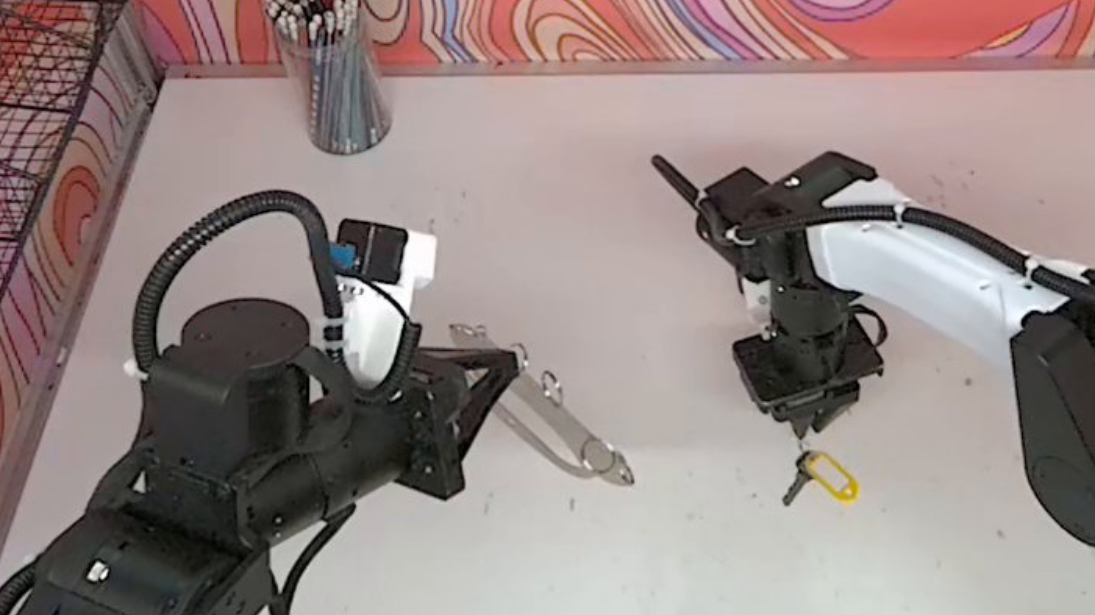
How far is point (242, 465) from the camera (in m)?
0.520
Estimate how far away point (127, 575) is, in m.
0.483
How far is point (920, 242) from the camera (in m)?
0.668
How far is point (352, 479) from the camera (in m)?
0.582
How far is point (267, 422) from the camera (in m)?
0.522
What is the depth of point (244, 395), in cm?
50.4
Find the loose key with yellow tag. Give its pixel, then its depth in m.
(819, 470), 0.945 m
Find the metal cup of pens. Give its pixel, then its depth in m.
(316, 13), 1.040 m
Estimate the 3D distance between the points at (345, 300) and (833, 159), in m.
0.341
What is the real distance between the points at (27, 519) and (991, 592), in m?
0.767
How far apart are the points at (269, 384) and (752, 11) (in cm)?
83.0
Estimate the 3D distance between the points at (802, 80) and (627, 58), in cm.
19.9
